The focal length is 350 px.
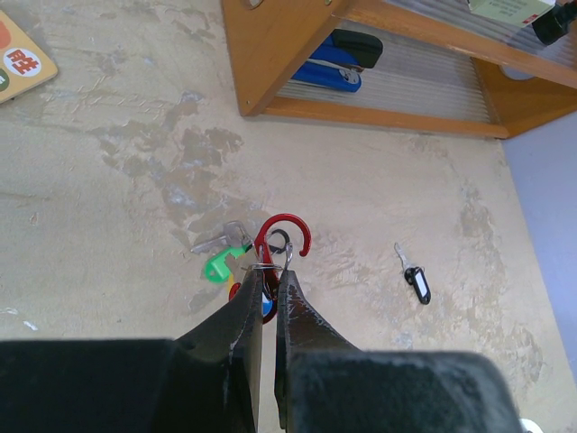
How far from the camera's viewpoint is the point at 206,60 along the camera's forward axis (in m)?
0.351

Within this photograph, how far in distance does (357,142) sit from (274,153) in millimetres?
122

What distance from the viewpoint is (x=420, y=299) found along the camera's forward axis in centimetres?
42.0

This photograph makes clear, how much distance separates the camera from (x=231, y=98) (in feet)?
1.165

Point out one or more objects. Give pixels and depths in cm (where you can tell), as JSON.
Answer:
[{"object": "blue stapler", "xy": [337, 72], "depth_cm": 41.3}, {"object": "red hook-shaped keyring", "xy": [283, 242]}, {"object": "printed card", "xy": [18, 63], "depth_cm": 25.8}, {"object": "green-tagged key", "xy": [218, 265], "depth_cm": 30.4}]

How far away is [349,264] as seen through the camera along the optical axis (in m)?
0.381

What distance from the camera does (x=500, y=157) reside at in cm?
60.5

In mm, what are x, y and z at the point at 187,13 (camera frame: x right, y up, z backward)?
(-108, 209, -353)

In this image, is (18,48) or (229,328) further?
(18,48)

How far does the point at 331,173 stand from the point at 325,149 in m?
0.029

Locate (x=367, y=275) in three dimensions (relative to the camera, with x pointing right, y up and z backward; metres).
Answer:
(0.083, -0.062, -0.390)

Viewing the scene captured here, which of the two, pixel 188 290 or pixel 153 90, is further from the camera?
pixel 153 90

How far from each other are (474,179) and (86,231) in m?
0.528

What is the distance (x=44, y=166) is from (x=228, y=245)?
15.3cm

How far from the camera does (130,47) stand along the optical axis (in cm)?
31.4

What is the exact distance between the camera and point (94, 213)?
0.879ft

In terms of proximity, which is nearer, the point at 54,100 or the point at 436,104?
the point at 54,100

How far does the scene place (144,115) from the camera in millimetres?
306
